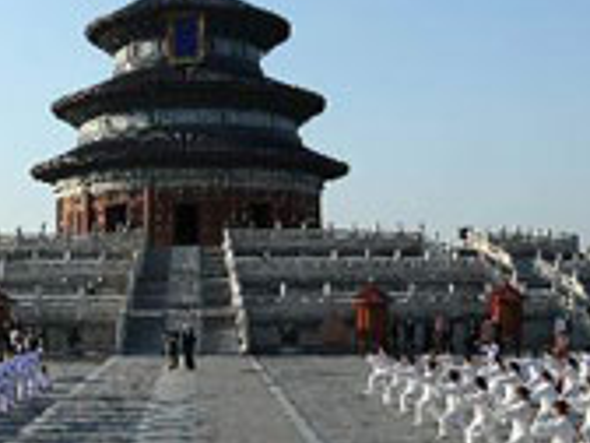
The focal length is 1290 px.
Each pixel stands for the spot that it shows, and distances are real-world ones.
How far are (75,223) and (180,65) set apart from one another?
357 inches

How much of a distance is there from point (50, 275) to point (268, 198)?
17314 mm

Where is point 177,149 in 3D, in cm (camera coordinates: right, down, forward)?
(-511, -310, 5515)

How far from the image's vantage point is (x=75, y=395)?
2631 cm

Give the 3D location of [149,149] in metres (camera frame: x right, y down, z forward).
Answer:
(-6.34, -3.11, 55.28)

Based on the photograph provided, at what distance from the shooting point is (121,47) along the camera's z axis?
6416 cm

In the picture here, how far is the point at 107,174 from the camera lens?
57167 mm

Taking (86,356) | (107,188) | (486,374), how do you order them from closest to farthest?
(486,374) → (86,356) → (107,188)

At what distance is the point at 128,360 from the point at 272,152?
23252 millimetres

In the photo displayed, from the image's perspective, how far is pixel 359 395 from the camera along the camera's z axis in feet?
86.7

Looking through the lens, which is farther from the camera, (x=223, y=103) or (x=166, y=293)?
(x=223, y=103)

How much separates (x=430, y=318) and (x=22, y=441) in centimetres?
2036

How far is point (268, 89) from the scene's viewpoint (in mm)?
59495

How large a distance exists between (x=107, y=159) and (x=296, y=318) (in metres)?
20.9

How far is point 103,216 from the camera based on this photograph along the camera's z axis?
57085 mm

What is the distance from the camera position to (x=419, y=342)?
3756cm

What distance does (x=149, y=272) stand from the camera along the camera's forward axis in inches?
1732

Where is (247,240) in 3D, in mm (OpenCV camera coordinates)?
(-1764, 698, 46521)

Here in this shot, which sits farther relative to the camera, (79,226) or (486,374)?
(79,226)

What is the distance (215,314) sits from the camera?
3872 centimetres

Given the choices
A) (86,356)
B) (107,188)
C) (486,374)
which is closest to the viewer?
(486,374)

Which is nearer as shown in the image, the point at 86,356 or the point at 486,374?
the point at 486,374

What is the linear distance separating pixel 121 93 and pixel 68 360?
24883 mm
